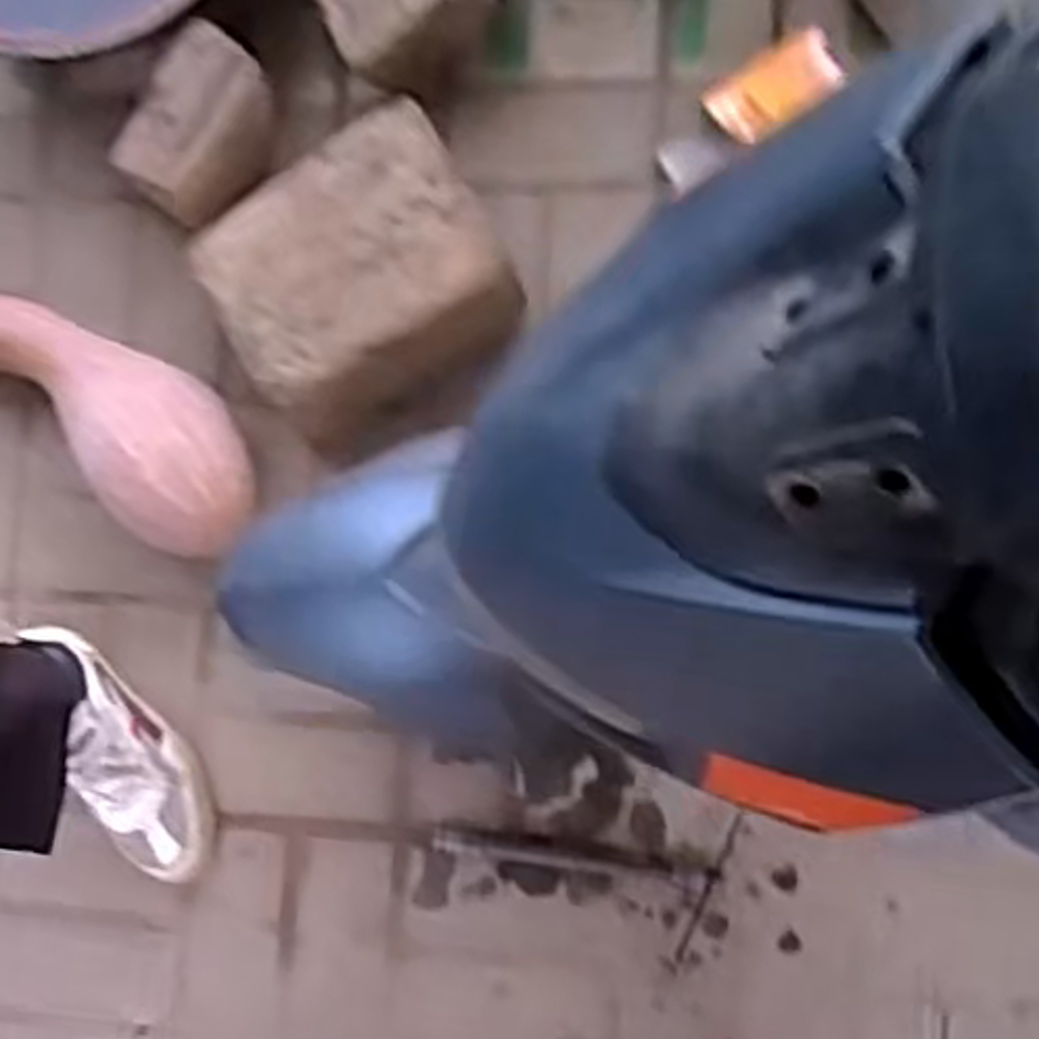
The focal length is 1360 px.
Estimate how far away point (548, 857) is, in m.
1.24
